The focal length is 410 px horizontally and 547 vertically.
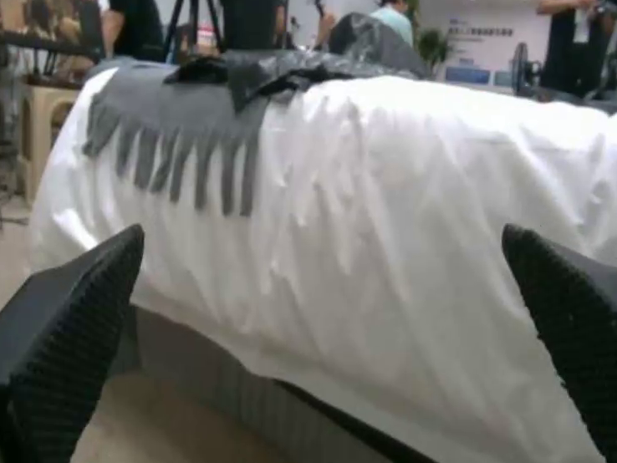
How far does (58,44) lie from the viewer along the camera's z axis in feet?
6.57

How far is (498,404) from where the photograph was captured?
390mm

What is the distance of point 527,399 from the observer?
37.5cm

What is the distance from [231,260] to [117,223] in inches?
11.30

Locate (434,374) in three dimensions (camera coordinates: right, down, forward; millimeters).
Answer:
(130, 111, 426)

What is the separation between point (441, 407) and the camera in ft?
1.39

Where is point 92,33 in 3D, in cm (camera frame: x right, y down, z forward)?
(-120.3, -82.7, 219.2)

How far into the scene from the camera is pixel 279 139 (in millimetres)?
555

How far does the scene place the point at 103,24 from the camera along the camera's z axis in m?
2.32

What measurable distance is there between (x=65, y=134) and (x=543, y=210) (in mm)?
864

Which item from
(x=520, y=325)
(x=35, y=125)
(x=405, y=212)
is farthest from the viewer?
(x=35, y=125)

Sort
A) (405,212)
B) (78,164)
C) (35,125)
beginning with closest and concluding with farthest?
1. (405,212)
2. (78,164)
3. (35,125)

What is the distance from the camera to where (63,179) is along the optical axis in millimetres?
806

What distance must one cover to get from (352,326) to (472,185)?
17.6 cm

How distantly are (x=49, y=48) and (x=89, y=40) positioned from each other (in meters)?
0.25

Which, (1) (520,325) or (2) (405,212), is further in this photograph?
(2) (405,212)

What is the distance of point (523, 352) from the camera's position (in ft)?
1.24

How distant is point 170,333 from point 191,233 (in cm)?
31.8

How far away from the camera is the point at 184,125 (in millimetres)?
660

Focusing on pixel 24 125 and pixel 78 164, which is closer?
pixel 78 164

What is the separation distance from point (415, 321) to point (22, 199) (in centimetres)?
216.9

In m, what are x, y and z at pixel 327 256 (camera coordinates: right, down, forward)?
(0.023, 0.023, 0.501)

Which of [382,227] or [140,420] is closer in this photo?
[382,227]
